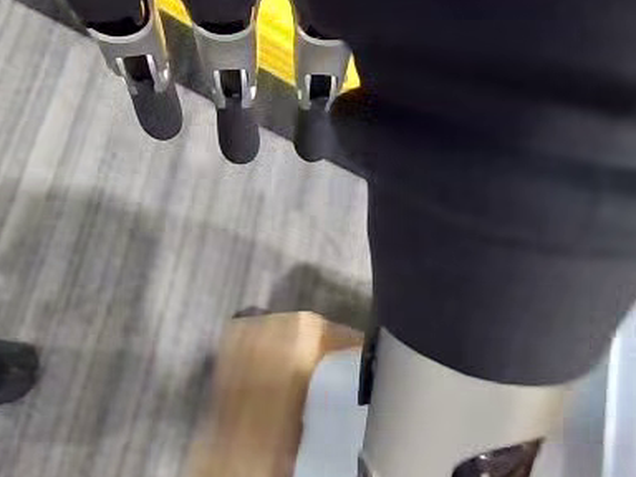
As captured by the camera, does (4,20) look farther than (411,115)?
Yes

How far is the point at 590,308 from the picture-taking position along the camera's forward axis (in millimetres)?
70

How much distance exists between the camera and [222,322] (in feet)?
2.02

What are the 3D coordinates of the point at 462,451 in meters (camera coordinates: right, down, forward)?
(0.029, 0.043, 0.102)

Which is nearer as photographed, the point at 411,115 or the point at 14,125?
the point at 411,115

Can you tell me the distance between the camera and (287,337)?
1.706ft

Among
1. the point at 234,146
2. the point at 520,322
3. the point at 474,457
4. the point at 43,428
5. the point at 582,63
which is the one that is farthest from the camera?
the point at 43,428

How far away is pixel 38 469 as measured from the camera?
19.90 inches

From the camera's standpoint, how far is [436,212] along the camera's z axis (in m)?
0.06

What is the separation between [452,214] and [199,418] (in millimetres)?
583

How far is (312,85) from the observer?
16.7 cm

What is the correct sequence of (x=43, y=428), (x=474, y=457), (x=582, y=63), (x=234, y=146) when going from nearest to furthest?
(x=582, y=63) < (x=474, y=457) < (x=234, y=146) < (x=43, y=428)

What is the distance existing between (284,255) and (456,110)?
2.041 feet

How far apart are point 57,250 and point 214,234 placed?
0.17 metres

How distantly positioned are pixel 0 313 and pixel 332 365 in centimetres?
33.2

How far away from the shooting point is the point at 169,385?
57.4 cm

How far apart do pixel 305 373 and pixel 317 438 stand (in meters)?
0.06

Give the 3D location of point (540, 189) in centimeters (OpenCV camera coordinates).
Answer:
(2.5, -0.5, 5.5)

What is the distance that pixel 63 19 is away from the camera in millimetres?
577

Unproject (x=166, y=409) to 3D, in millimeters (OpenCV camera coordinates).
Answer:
(-168, 190, 568)

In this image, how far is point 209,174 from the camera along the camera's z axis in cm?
63.5

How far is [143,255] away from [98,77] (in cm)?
21.4

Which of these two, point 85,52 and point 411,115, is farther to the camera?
point 85,52
